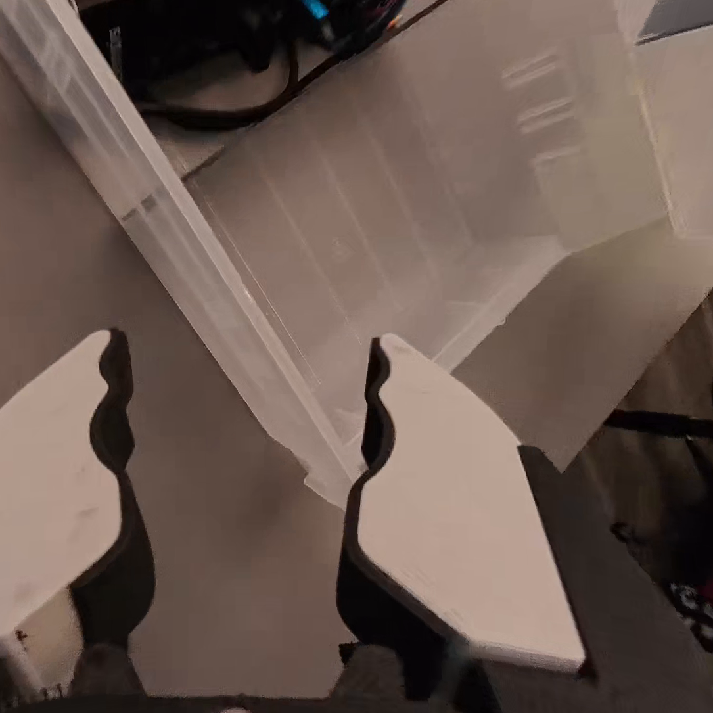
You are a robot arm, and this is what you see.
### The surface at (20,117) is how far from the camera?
Approximately 0.192 m.

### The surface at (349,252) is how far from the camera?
Approximately 0.301 m.

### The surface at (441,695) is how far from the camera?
Approximately 0.068 m.

